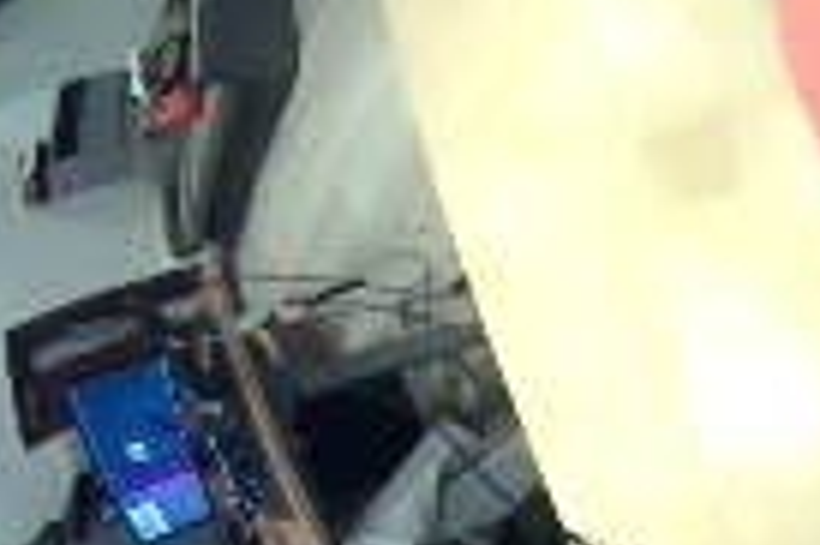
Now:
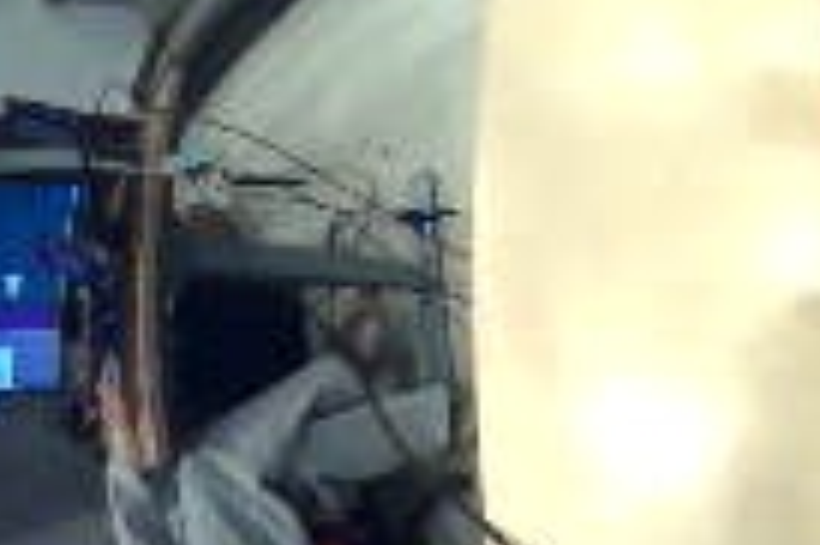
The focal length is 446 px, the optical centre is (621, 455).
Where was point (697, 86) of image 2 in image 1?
[594, 183]
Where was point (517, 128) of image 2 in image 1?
[488, 256]
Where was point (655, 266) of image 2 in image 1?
[617, 340]
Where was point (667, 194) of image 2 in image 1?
[605, 282]
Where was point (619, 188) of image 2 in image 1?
[572, 287]
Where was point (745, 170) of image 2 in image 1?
[651, 244]
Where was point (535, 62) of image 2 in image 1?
[478, 197]
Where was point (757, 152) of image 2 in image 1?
[654, 225]
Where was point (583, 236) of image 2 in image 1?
[563, 330]
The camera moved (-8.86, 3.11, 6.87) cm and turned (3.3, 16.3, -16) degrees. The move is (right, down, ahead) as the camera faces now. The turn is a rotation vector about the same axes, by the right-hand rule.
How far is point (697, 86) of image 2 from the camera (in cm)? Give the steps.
In image 1: (594, 183)
Lens distortion: too large to triangulate
Depth by eye ≈ 20.4 cm
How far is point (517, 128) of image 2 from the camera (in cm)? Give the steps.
In image 1: (488, 256)
Lens distortion: too large to triangulate
Depth by eye ≈ 25.0 cm
